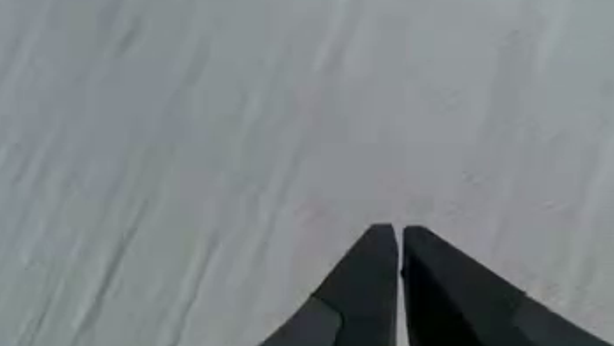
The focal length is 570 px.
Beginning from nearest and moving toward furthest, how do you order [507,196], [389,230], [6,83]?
[389,230] → [6,83] → [507,196]

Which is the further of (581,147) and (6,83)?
(581,147)

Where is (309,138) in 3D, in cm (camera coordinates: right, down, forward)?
(0.1, -1.0, 15.8)

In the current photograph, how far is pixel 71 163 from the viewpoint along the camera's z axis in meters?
0.146

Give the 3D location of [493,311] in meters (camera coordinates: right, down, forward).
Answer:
(0.023, 0.017, 0.069)

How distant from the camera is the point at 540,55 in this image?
0.570 ft

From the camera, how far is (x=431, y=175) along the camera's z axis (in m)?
0.166

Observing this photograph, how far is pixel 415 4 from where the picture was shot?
0.164 m

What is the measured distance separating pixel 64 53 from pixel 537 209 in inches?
5.56

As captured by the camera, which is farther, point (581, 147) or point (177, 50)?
point (581, 147)

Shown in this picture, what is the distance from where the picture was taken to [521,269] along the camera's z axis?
174 millimetres

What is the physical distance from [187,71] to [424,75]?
6.7cm

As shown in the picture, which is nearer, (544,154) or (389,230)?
(389,230)

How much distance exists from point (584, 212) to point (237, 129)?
114mm

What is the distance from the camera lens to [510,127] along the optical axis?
172 millimetres

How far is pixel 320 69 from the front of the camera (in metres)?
0.158

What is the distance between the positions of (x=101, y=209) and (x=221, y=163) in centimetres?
3.2

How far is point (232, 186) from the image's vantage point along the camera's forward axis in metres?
0.154

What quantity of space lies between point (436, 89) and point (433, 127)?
0.038 feet

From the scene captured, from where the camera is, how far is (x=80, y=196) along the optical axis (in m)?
0.146

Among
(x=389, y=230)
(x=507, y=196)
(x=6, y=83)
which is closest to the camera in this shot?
(x=389, y=230)

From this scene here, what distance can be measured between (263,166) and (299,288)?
0.114 feet

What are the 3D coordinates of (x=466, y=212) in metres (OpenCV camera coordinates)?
(0.048, 0.012, 0.169)
